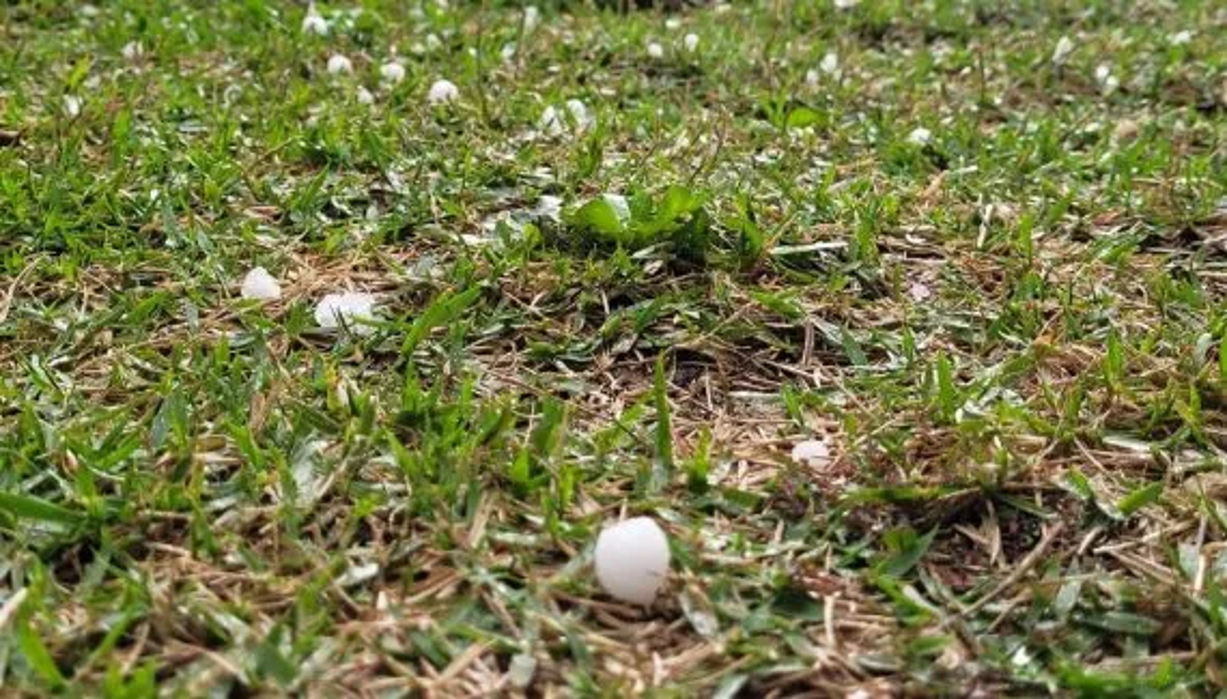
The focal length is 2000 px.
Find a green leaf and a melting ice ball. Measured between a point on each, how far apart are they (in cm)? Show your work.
Green leaf: at (664, 426), depth ~ 47.3 cm
Melting ice ball: at (633, 560), depth ~ 41.6 cm
Gap across the image ~ 2.7 cm
Depth gap = 47.3 - 41.6 = 5.7 cm
Total distance = sqrt(gap across the image**2 + depth gap**2) = sqrt(2.7**2 + 5.7**2) = 6.3 cm
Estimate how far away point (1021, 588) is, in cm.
43.0
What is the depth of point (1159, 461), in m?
0.473
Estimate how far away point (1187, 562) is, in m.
0.438
